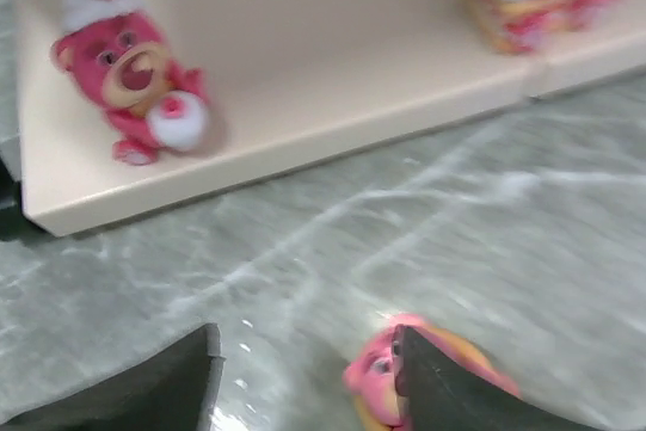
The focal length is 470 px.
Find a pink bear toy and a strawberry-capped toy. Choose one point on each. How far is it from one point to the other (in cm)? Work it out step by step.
Pink bear toy: at (369, 376), depth ≈ 17.0 cm
Strawberry-capped toy: at (112, 48), depth ≈ 15.9 cm
Difference in the image plane ≈ 14.5 cm
Depth difference = 17.0 − 15.9 = 1.1 cm
Total distance = √(difference in the image plane² + depth difference²) = √(14.5² + 1.1²) = 14.5 cm
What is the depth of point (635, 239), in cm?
19.6
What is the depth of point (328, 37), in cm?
20.9
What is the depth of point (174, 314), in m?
0.214
